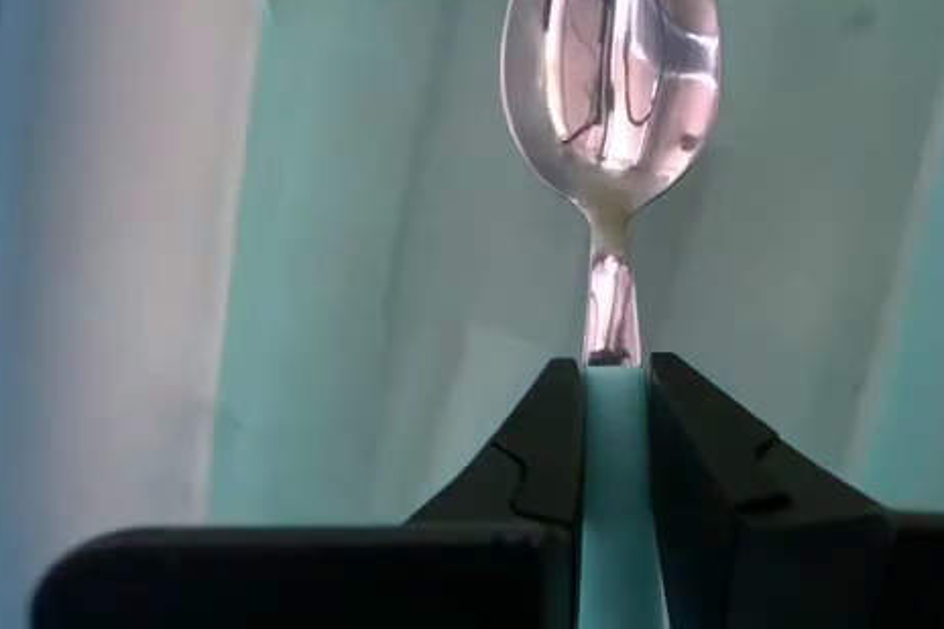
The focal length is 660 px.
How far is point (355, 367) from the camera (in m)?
0.175
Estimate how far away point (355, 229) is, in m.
0.172
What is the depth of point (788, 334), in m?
0.136
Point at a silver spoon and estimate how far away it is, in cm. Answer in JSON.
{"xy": [613, 15], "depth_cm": 10.5}
